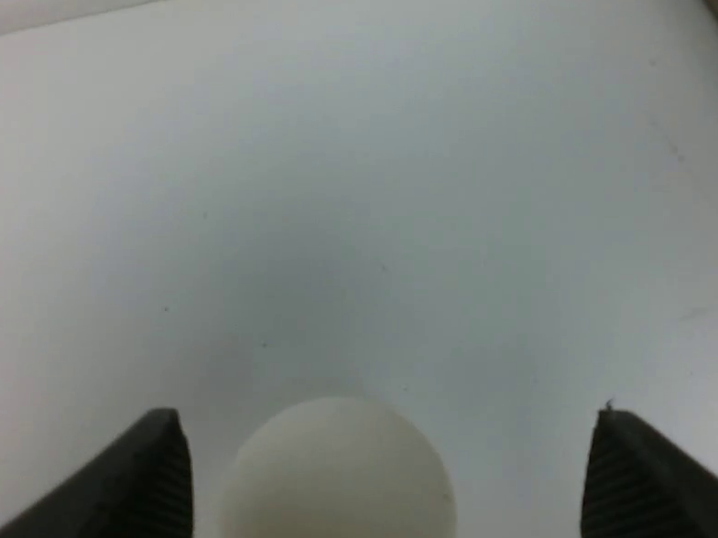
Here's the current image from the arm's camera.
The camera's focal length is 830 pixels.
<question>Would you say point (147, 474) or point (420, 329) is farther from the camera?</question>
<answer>point (420, 329)</answer>
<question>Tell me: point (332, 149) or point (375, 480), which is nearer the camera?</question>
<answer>point (375, 480)</answer>
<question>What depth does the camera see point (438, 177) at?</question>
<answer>~0.220 m</answer>
